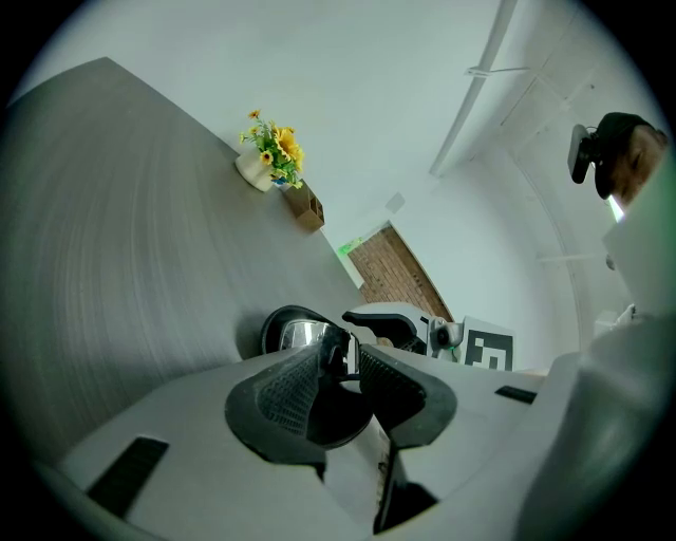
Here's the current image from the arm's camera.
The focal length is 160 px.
[request] Judging by depth only, is the spot at pixel (371,215) nearer to the viewer than the small brown box seen at (307,207)?
Options: Yes | No
[reply] No
[request] Judging by depth only, is the spot at pixel (402,238) nearer to the viewer than the spot at pixel (200,350)?
Options: No | Yes
[reply] No
[request] Judging by depth only, is the spot at pixel (302,156) nearer to the viewer than the spot at pixel (239,353)?
Options: Yes | No
[reply] No
[request] Judging by depth only, is the spot at pixel (440,322) nearer to the viewer than the spot at pixel (424,181)?
Options: No | Yes
[reply] Yes
